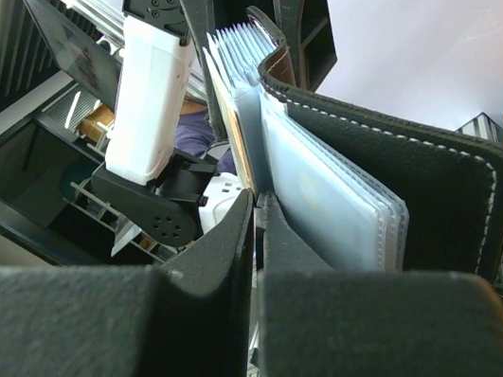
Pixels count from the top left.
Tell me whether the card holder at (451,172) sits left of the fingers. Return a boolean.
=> False
